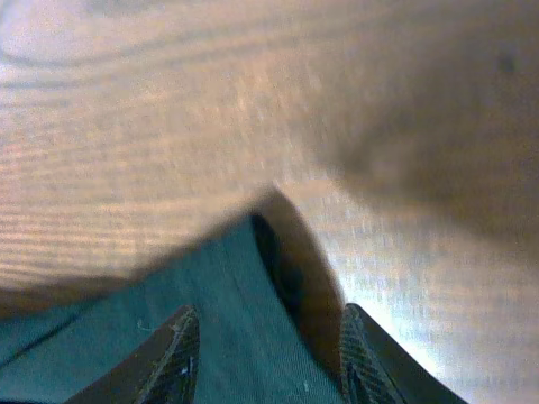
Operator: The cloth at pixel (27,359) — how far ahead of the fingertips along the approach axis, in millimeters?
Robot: ~81 mm
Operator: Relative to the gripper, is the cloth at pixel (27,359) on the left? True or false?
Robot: True
